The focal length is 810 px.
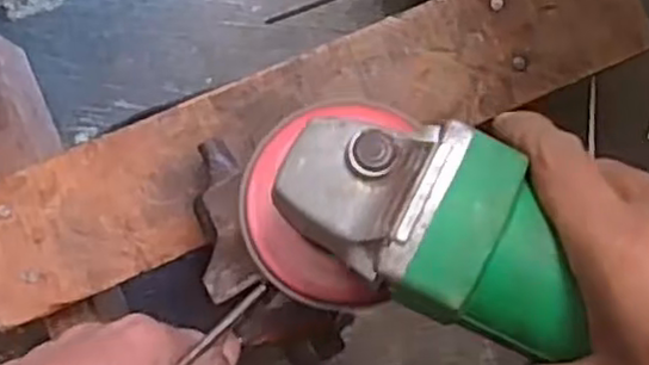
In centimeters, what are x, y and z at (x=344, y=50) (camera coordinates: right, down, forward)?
(1.3, -7.8, 47.5)

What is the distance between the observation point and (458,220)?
272 millimetres

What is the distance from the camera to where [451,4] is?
470mm

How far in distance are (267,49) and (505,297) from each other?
0.363 meters

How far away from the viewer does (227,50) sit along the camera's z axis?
595mm

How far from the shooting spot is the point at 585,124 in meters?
0.577

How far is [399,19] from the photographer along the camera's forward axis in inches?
18.58

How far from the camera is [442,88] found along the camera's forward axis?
470 mm

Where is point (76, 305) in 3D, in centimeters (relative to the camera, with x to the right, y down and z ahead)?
(-14.0, 7.0, 50.1)

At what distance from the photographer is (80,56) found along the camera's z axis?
0.591m

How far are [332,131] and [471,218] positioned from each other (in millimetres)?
69

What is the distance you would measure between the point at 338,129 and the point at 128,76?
1.048 ft

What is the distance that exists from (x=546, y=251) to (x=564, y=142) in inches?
1.53

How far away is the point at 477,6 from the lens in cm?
47.0

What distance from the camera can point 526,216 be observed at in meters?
0.274

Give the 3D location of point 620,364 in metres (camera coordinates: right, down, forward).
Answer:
(0.095, 0.058, 0.250)
